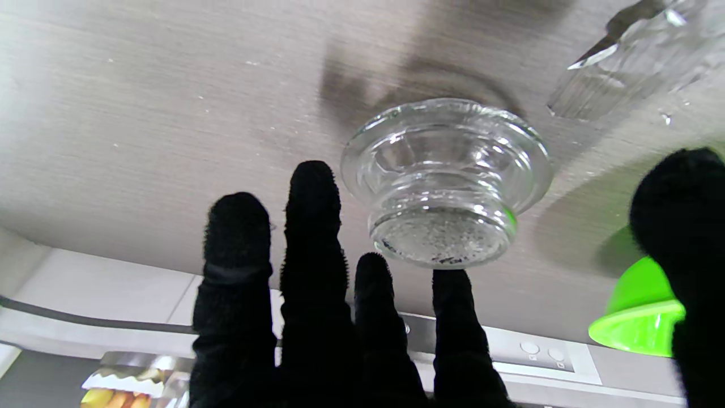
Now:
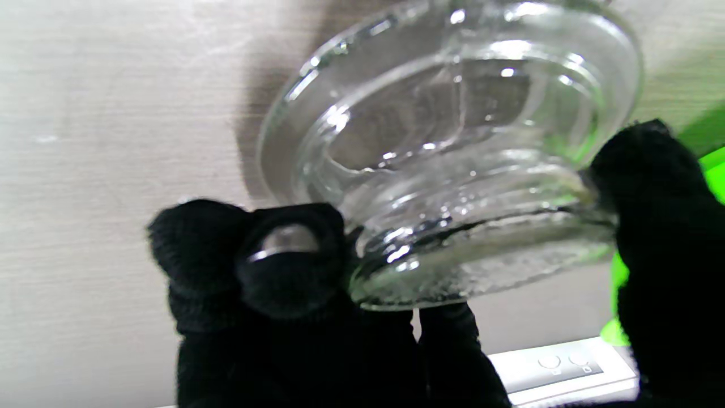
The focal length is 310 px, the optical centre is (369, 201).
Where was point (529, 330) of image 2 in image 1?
[522, 317]
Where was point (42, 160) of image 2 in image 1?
[238, 77]
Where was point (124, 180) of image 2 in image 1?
[283, 106]
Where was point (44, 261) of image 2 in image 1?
[193, 144]
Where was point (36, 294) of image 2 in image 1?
[172, 166]
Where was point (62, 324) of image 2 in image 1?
[174, 193]
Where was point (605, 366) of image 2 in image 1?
[577, 368]
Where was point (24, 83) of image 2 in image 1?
[259, 26]
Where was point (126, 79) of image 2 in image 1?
[326, 41]
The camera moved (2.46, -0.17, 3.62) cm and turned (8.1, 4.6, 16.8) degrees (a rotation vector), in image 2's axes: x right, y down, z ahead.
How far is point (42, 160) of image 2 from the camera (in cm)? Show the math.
In image 1: (238, 77)
Lens distortion: too large to triangulate
Estimated depth ≈ 9.2 cm
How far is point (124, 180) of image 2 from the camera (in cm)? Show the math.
In image 1: (283, 106)
Lens distortion: small
With the camera's turn undone = (283, 106) rotated by (-8.1, -4.6, -16.8) degrees = (241, 182)
Disparity in x = 241 - 124 = 117 px
Pixels from centre = 241 - 369 = -128 px
Depth = (focal length × move right - pixels from centre × move ahead) / disparity = (310 × 2.46 - (-128) × 3.62) / 117 = (762.6 - (-463.36)) / 117 = 1225.96 / 117 = 10.5 cm
